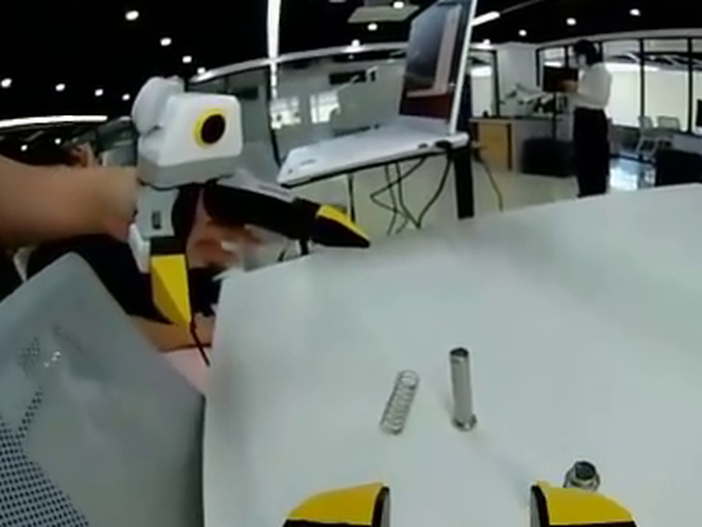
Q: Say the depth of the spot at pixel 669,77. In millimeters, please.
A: 3710 mm
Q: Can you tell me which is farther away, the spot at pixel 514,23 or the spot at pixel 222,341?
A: The spot at pixel 514,23
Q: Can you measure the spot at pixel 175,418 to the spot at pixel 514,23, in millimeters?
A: 6238 mm
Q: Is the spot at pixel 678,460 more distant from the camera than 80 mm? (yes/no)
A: Yes
